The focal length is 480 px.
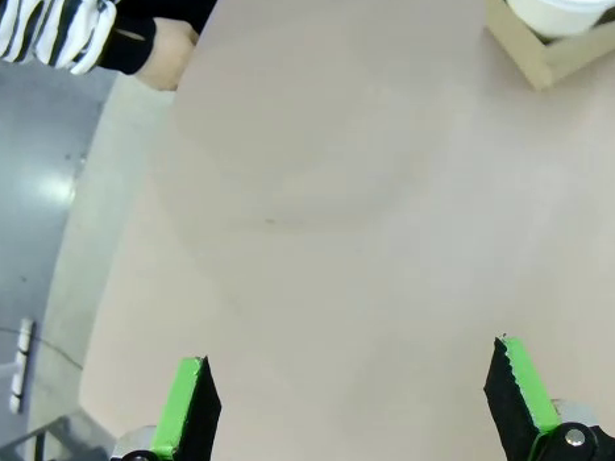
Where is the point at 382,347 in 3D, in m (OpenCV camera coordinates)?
(0.066, 0.103, 0.409)

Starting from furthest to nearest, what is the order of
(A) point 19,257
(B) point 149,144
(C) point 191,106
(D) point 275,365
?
(A) point 19,257 > (B) point 149,144 > (C) point 191,106 > (D) point 275,365

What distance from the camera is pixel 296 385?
0.44 metres

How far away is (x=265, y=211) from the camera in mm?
460

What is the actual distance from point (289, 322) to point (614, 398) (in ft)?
1.00

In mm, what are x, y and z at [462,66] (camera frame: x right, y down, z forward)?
(137, -147, 395)

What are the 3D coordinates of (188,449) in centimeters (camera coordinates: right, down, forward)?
(-3.1, 5.6, 11.1)

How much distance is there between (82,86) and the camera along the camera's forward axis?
1834mm

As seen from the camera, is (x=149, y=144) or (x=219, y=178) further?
(x=149, y=144)

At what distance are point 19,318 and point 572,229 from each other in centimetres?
227.5

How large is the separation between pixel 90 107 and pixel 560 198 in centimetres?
188.4

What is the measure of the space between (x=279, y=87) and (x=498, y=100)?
8.31 inches

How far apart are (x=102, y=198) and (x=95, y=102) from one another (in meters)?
0.41

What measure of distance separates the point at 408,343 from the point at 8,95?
2.49m

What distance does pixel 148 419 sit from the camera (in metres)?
0.51

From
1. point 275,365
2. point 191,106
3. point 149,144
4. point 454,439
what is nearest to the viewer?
point 454,439

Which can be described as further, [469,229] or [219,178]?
[219,178]

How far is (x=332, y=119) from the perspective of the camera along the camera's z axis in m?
0.44

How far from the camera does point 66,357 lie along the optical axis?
1.80 metres

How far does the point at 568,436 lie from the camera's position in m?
0.09

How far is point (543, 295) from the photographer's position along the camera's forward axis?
359mm

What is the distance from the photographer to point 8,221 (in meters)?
2.00

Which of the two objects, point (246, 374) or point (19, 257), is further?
point (19, 257)
